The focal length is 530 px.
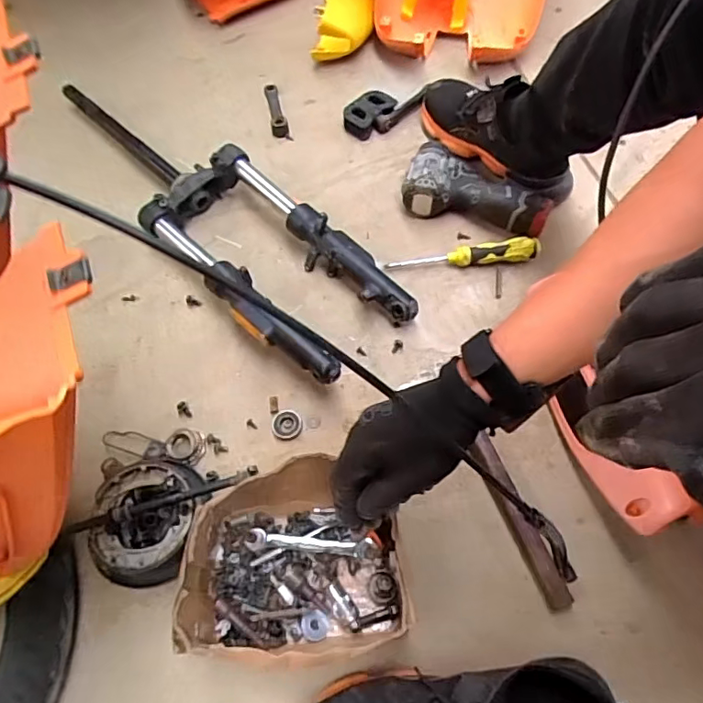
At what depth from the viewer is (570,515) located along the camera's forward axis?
56.2cm

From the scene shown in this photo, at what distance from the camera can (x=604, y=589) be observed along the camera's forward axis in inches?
20.74

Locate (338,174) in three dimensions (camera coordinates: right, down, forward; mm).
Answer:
(-20, -271, 811)

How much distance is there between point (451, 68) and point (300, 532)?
81.8cm

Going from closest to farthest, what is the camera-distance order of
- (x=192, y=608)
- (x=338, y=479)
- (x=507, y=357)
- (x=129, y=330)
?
(x=507, y=357) < (x=338, y=479) < (x=192, y=608) < (x=129, y=330)

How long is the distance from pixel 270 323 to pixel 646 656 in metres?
0.51

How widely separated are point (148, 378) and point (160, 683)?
1.111 feet

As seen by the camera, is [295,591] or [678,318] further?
[295,591]

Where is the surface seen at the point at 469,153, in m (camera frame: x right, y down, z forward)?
(0.179, -0.300, 0.801)

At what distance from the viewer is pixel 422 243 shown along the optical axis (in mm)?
742

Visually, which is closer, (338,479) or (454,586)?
(338,479)

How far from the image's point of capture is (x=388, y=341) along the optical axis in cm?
66.0

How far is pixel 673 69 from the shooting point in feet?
1.14

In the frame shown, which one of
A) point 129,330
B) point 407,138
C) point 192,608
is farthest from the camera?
point 407,138

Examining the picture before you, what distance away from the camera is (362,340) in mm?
665

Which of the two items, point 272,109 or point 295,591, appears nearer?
point 295,591

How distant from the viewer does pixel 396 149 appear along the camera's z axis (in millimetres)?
836

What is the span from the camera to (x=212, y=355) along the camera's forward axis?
2.229 ft

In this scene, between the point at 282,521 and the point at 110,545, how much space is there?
0.550ft

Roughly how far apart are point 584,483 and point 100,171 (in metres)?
0.83

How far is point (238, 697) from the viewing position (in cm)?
49.3

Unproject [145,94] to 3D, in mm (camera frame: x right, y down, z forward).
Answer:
(-356, -445, 913)

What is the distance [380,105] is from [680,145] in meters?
0.62
